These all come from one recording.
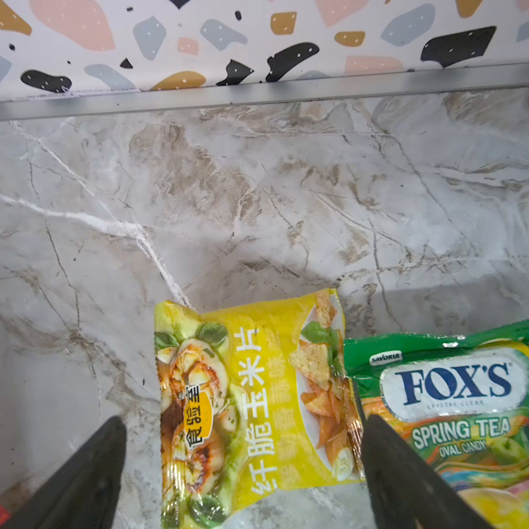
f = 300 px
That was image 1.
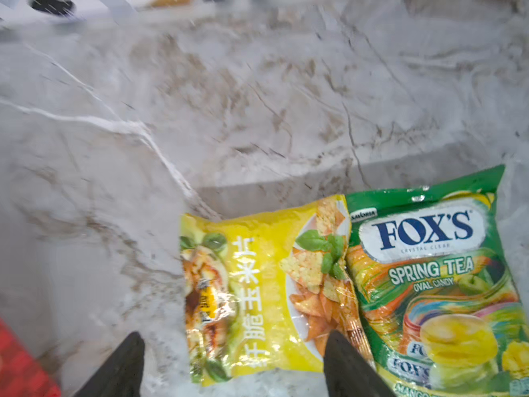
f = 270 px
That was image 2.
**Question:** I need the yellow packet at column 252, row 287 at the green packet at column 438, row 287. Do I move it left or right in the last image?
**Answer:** Right

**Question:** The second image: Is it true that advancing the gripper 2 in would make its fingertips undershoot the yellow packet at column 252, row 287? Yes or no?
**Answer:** Yes

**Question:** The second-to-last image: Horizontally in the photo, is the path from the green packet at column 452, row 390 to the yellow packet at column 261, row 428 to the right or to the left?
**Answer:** Left

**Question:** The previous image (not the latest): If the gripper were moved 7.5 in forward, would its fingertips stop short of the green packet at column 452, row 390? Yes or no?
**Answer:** No

